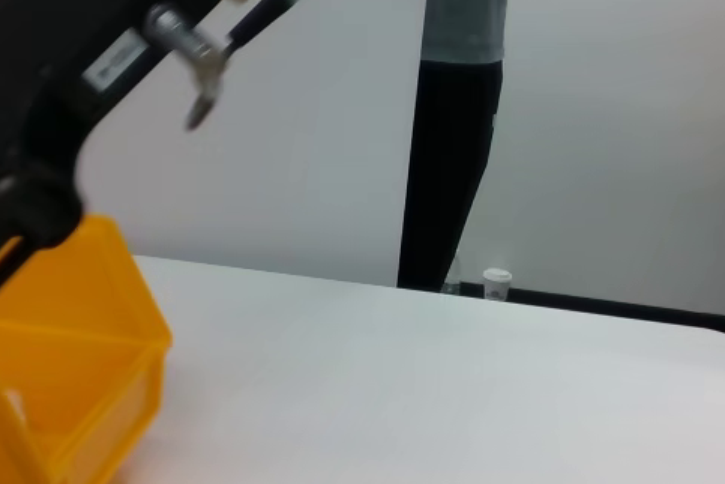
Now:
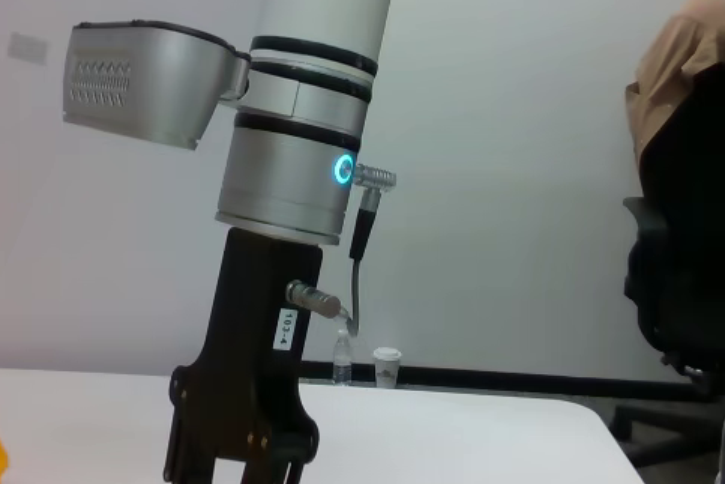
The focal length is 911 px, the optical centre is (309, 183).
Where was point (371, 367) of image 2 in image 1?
[480, 287]
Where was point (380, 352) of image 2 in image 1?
[490, 273]
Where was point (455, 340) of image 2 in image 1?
[569, 266]
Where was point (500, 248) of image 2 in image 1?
[625, 176]
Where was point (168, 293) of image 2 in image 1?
[307, 197]
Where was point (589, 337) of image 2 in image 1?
[712, 272]
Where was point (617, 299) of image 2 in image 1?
out of view
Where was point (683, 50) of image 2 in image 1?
out of view
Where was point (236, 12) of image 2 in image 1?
out of view
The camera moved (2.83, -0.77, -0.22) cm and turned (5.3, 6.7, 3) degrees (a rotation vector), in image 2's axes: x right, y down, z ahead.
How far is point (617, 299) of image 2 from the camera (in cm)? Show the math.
In image 1: out of view, so can't triangulate
Estimated depth ~ 275.8 cm
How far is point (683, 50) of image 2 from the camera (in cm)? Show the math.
In image 1: out of view, so can't triangulate
Estimated depth ~ 248.3 cm
